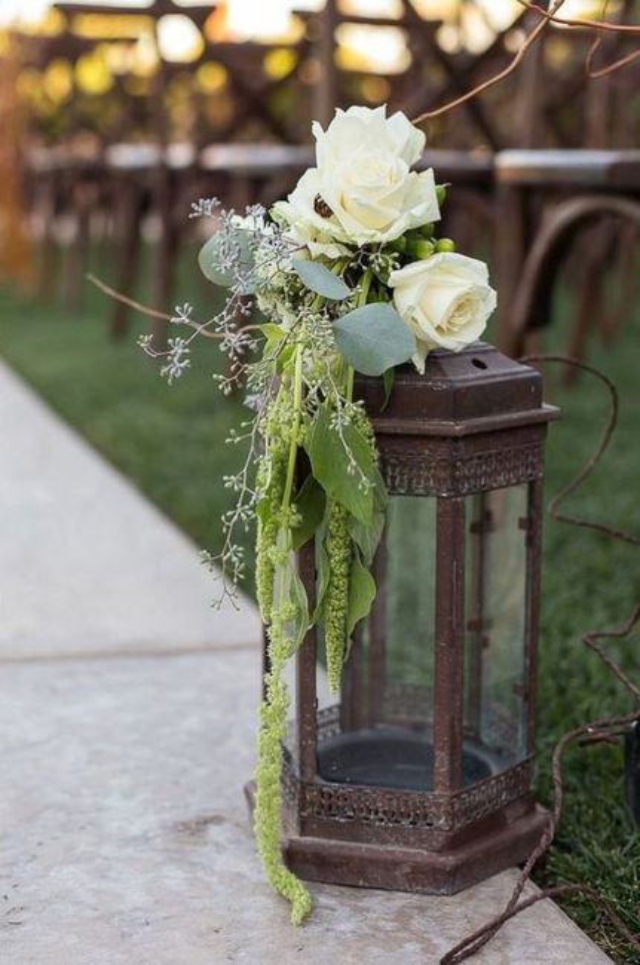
### Say how far the floral arrangement seen at x=303, y=398 is from the surface at x=342, y=731. In m, please. No need to be exact.
0.3

### How far is it from the lantern glass panel seen at x=392, y=662 over to the lantern roof seen at x=458, y=395 (m)? No need to be exact.
0.4

### Estimate the distance between the camera and the lantern glass panel seen at x=392, y=662. In m, please. No need to be exact.
1.8

### The lantern base seen at x=415, y=860: less than 1 m from camera?
no

### How much distance separates the camera from the floral arrangement seen at x=303, y=398 (m)? No need to be exact.
1.5

### In this picture, how far from the camera is the lantern roof seen at x=458, y=395 (m)? No need to be exact.
1.5

### Looking at this photo, is the surface at x=342, y=731 or the surface at x=333, y=545 farther from where the picture was taken?
surface at x=342, y=731

### In this picture, how far from the camera is the surface at x=464, y=380 (m)? No need to be exact.
1.5

